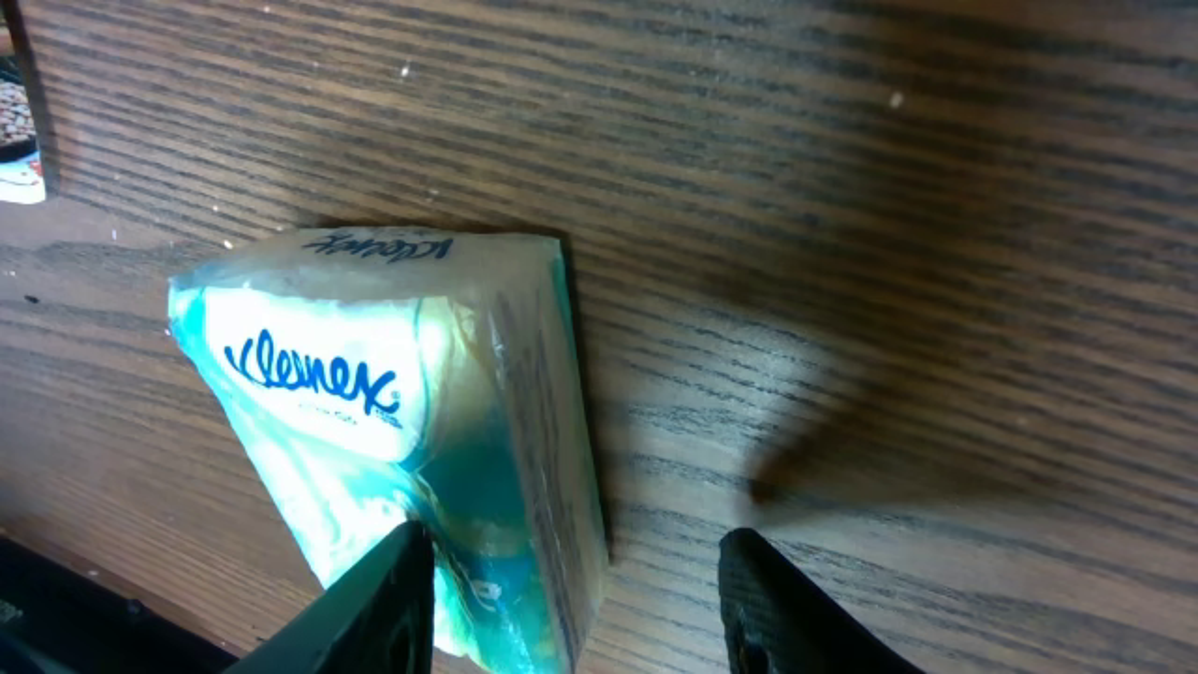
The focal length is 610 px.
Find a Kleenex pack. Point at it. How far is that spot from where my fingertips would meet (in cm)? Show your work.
Where the fingertips would meet: at (592, 557), depth ≈ 9.5 cm
Kleenex pack: at (377, 339), depth ≈ 7.1 cm
Forward = object depth - fingertip depth = 7.1 - 9.5 = -2.4 cm
Right of the fingertips ≈ -2.5 cm
Down from the fingertips ≈ -3.4 cm
Distance = √(forward² + right² + down²) = √((-2.4)² + (-2.5)² + (-3.4)²) = 4.9 cm
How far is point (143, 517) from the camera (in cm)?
20.2
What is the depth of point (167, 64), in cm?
9.5
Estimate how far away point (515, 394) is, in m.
0.075
